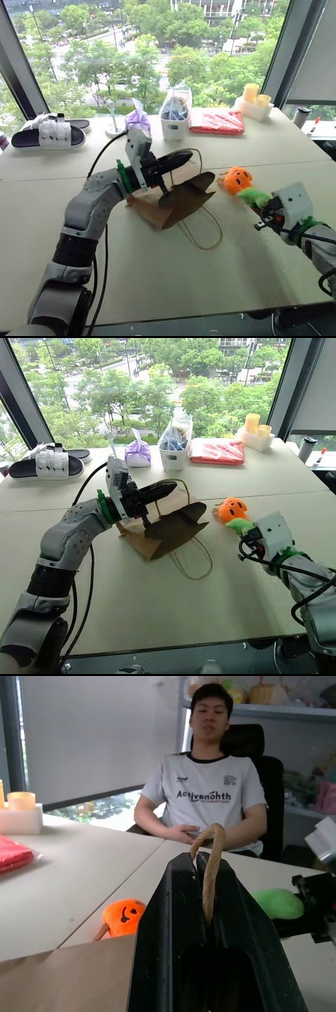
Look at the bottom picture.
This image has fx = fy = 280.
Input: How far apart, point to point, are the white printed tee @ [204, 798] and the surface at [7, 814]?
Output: 67.3 centimetres.
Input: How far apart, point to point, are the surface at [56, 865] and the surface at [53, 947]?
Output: 22.1 centimetres.
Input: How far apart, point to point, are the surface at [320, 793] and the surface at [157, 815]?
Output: 81.4 centimetres.
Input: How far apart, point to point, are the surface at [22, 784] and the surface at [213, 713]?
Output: 74.6 centimetres.
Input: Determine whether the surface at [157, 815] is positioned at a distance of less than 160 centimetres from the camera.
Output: Yes.
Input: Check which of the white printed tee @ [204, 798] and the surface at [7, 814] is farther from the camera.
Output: The white printed tee @ [204, 798].
